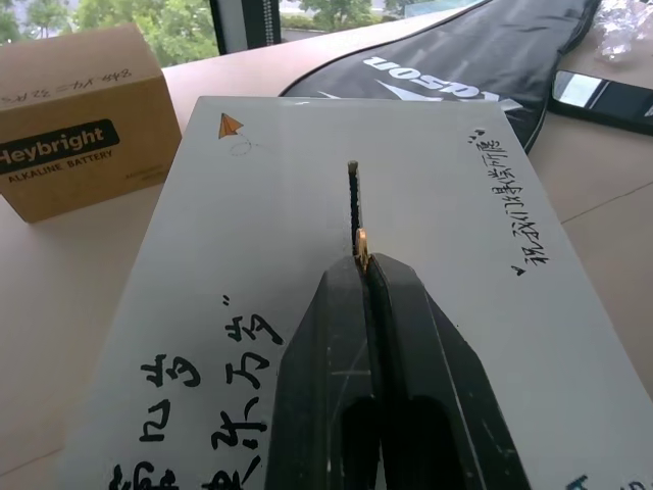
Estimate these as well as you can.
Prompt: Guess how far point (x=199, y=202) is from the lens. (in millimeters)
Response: Approx. 131 mm

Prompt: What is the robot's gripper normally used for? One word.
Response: Grasping

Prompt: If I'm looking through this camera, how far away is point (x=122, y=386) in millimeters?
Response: Approx. 93 mm

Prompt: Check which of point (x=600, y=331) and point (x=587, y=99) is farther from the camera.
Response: Point (x=587, y=99)

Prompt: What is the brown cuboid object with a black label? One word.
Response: Box

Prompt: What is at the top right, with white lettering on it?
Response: It is a black bag or case.

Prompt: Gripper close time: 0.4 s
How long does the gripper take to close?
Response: The gripper takes 0.4 s to close.

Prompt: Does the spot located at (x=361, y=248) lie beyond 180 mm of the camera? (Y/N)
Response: N

